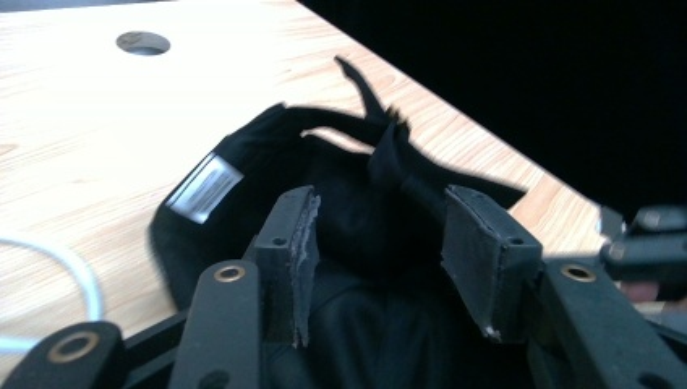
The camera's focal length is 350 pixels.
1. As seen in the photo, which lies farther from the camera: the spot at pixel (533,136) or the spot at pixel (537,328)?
The spot at pixel (533,136).
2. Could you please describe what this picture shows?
A dark gripper with two jaws is positioned over a black fabric item with a white label, lying on a light wood-grain tabletop with a round hole and a pale cable.
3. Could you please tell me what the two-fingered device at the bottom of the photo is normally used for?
Gripping and picking up objects
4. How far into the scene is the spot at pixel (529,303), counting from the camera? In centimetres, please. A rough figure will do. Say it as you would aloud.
Seven centimetres.
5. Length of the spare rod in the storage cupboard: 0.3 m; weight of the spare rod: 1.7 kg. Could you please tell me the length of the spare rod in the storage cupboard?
0.3 m
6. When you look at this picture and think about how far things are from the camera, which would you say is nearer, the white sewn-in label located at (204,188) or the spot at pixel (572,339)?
The spot at pixel (572,339).
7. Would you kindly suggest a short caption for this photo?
Gripper above black fabric on a table
